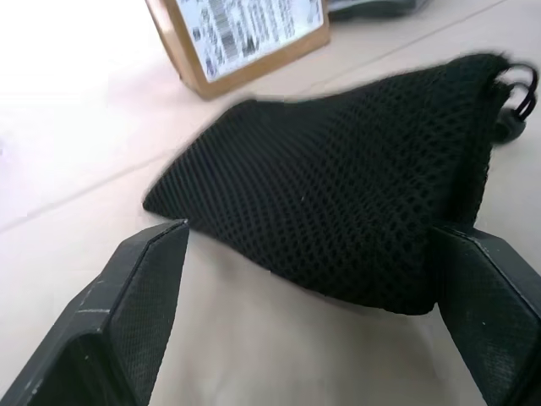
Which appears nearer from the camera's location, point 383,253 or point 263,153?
point 383,253

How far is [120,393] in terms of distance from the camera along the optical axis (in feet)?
0.199

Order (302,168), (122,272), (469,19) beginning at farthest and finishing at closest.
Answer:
1. (469,19)
2. (302,168)
3. (122,272)

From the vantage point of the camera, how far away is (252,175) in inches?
5.24

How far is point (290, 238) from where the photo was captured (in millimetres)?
108

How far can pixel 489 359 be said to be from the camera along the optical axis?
6.6 centimetres

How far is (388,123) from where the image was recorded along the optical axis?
0.103 meters

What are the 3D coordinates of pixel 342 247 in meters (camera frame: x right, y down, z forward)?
(0.020, 0.012, 0.093)

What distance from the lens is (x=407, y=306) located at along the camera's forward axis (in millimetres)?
81

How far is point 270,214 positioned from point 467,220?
6.0 centimetres

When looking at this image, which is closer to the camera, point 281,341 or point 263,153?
point 281,341

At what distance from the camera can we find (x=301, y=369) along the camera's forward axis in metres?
0.093

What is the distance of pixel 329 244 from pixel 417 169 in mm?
32

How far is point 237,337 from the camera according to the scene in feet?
0.348

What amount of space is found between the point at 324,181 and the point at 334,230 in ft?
0.067

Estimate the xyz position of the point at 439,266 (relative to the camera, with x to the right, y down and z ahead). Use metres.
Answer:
(0.042, 0.015, 0.082)

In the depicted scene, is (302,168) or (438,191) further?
(302,168)

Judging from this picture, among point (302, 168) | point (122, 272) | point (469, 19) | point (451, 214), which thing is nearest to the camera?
point (122, 272)

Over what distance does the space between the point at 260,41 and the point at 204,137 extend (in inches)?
5.68

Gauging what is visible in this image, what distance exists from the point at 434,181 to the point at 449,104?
23 millimetres

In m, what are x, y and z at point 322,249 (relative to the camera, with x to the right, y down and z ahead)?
(0.015, 0.013, 0.098)

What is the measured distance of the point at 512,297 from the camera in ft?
0.197

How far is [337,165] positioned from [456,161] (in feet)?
0.119
